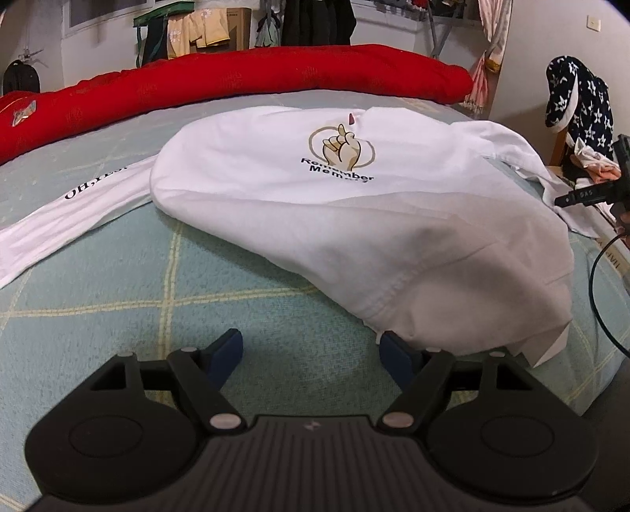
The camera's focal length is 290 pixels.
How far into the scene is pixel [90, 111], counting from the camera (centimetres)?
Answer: around 45.7 cm
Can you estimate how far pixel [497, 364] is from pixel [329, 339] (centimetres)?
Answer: around 9.6 cm
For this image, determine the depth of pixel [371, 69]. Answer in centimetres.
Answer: around 66.1 cm
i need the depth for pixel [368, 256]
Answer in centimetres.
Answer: around 13.7 cm
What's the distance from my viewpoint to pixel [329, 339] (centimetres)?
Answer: around 15.9 cm
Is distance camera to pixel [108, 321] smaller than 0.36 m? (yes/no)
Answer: yes
